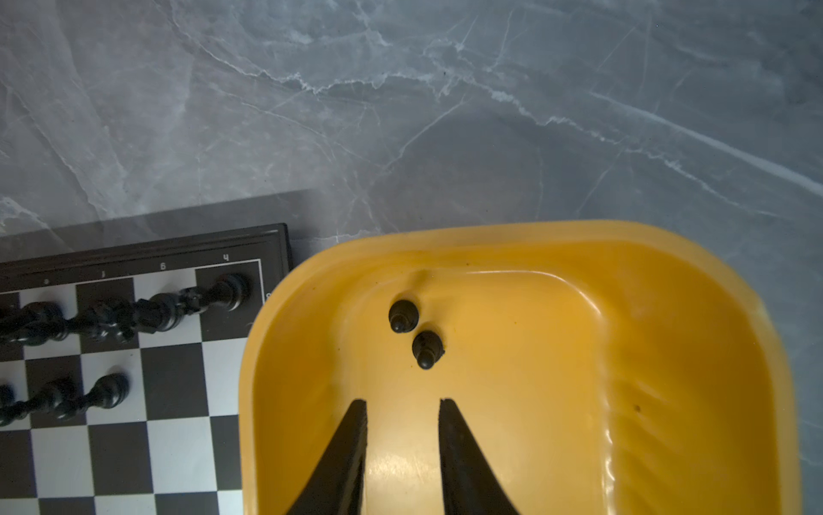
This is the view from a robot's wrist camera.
<question>Where does the small black pawn seen at (107, 394) sit laterally compared with the fingertips? No need to be exact. Use a full sentence.</question>
<answer>The lateral offset of the small black pawn seen at (107, 394) from the gripper fingertips is 15cm to the left.</answer>
<question>Give me the fingertip distance to the yellow plastic tray seen at (613, 367). No need to be exact. Use a full sentence.</question>
<answer>The distance from the fingertips to the yellow plastic tray seen at (613, 367) is 11cm.</answer>
<question>Distance from the jaw tips to the small black pawn seen at (107, 394) along the approach axis? No need to be exact. Use a full sentence.</question>
<answer>Ignoring sideways offset, the small black pawn seen at (107, 394) is ahead of the fingertips along the tool axis by 4cm.</answer>
